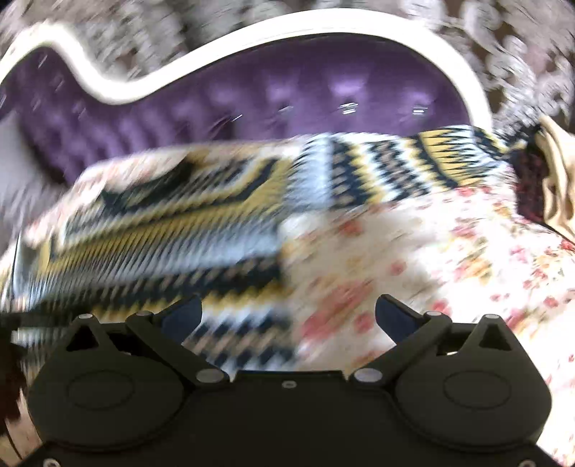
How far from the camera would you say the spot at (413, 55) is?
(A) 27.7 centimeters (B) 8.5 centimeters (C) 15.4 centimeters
A

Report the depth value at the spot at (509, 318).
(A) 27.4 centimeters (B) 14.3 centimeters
B

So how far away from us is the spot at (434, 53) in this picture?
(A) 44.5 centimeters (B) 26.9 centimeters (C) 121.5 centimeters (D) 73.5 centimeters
B

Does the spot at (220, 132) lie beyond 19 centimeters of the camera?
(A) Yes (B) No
A

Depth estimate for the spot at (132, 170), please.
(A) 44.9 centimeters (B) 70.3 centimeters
A

